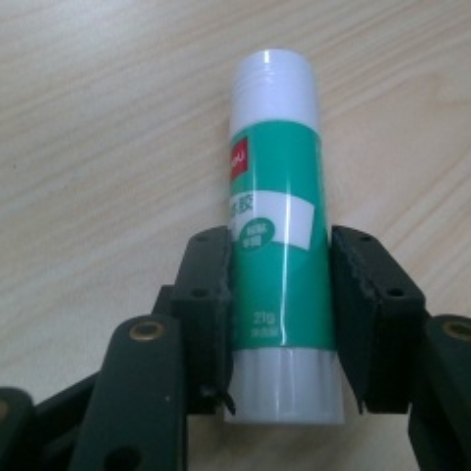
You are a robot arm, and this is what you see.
Operator: the green-and-white glue stick, width
I need it in cm. Roughly is fine.
Robot: 2 cm
